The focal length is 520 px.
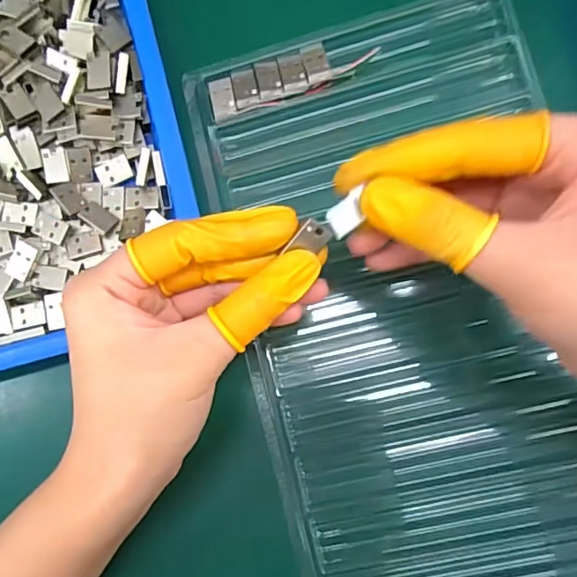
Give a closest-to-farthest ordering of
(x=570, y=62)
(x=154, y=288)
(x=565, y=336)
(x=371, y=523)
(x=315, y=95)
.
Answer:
(x=565, y=336), (x=154, y=288), (x=371, y=523), (x=315, y=95), (x=570, y=62)

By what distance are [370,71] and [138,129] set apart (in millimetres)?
120

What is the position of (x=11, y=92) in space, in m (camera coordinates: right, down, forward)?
(-0.139, -0.097, 0.254)

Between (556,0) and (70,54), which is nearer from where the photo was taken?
(70,54)

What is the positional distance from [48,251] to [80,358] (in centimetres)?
9.3

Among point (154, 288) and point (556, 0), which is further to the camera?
point (556, 0)

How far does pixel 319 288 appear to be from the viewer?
0.200m

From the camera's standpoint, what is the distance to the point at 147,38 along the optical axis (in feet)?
0.867

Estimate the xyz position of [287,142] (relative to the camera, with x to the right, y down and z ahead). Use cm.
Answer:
(-0.3, -7.3, 28.1)

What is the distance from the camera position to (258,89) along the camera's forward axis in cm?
27.6

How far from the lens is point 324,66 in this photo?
0.916 feet

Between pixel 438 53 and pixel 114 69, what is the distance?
0.527 ft

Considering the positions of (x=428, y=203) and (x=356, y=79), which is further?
(x=356, y=79)

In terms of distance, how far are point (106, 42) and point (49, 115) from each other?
0.149 ft

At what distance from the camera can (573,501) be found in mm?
257

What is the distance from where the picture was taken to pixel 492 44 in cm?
28.6

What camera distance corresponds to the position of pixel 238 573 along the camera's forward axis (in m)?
0.253

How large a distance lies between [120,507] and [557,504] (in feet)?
0.664

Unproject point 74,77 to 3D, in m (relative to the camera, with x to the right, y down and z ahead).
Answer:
(-0.107, -0.104, 0.258)

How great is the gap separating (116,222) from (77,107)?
5.9cm

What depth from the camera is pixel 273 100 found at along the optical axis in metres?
0.278

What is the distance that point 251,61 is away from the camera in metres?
0.284

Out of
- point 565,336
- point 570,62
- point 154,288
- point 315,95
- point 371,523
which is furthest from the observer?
point 570,62
